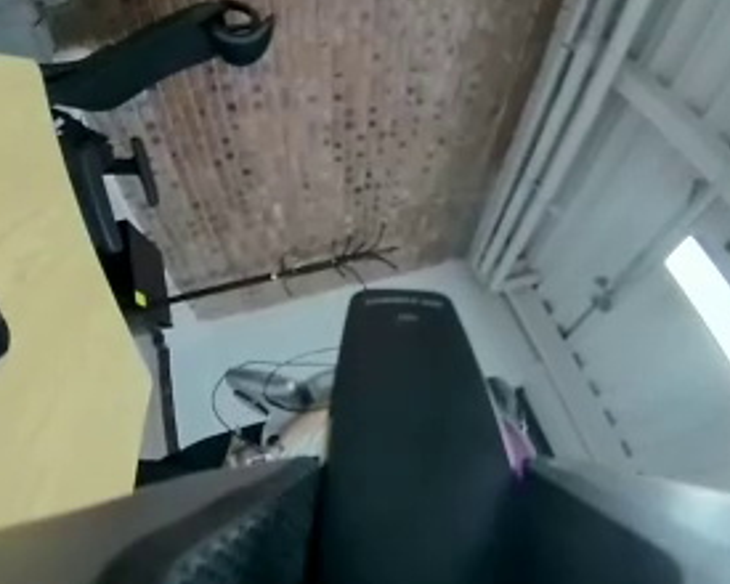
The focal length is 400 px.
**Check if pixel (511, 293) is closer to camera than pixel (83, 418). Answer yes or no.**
No.

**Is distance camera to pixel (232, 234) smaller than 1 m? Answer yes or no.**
No.

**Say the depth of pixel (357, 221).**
~2.40 m.

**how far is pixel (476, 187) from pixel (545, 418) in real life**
~1.72 m.

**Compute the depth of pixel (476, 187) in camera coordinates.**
~2.46 m.

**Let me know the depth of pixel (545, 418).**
~2.67 m.

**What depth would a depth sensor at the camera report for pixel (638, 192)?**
~1.74 m.

